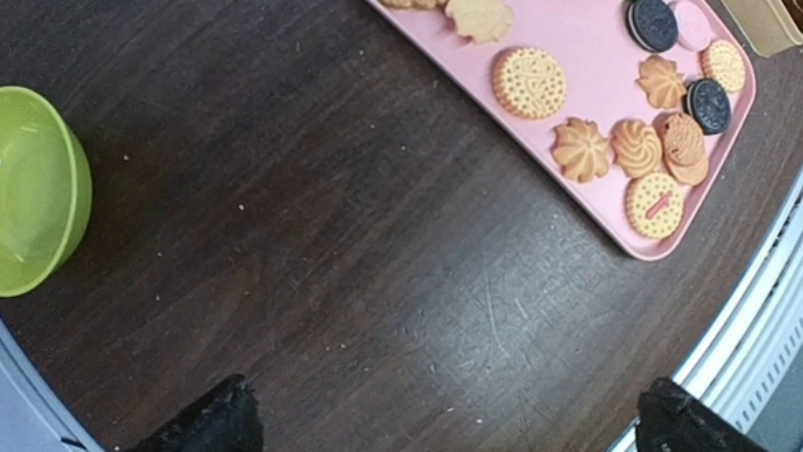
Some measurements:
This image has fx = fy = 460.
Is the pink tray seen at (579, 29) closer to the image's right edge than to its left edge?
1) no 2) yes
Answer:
2)
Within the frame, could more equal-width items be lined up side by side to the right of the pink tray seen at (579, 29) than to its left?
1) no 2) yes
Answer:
1)
